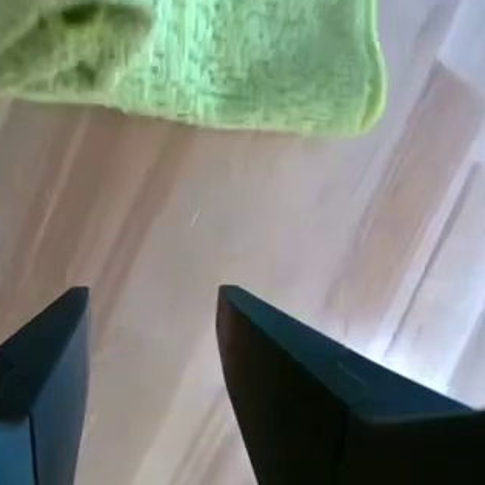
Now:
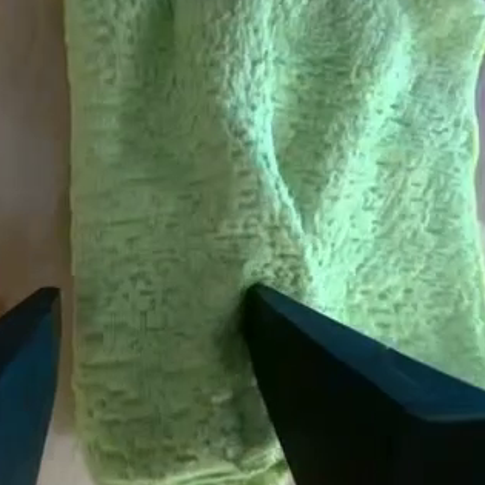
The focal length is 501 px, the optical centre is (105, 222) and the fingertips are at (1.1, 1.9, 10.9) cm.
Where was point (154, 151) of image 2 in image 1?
out of view
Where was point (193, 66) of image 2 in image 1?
out of view
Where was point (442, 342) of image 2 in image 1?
[324, 26]
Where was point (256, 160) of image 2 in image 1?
out of view
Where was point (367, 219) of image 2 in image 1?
out of view
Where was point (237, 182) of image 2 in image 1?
out of view
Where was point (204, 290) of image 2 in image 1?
out of view
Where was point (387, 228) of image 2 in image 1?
out of view
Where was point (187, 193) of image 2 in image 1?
out of view
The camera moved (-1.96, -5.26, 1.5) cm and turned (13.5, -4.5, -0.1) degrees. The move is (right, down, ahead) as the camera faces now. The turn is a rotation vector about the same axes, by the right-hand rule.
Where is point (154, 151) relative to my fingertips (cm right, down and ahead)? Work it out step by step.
Same point in image 1: out of view, so can't triangulate
Depth by eye ≈ 11.5 cm
Right of the camera = (x - centre x) × depth / focal length = (154 - 105) × 11.5 / 501 = 1.1 cm
Down from the camera = (y - centre y) × depth / focal length = (151 - 222) × 11.5 / 501 = -1.6 cm
From the fingertips = (right, down, depth) - fingertips = (1.1, -1.6, 11.5) - (1.1, 1.9, 10.9) = (0.0, -3.5, 0.6) cm
Is that point where the fingertips would close? no
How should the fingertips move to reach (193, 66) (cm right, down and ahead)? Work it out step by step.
Same point in image 1: out of view, so can't triangulate
Depth by eye ≈ 11.6 cm
Right of the camera = (x - centre x) × depth / focal length = (193 - 105) × 11.6 / 501 = 2.0 cm
Down from the camera = (y - centre y) × depth / focal length = (66 - 222) × 11.6 / 501 = -3.6 cm
From the fingertips = (right, down, depth) - fingertips = (2.0, -3.6, 11.6) - (1.1, 1.9, 10.9) = (0.9, -5.5, 0.7) cm
Is that point where the fingertips would close? no
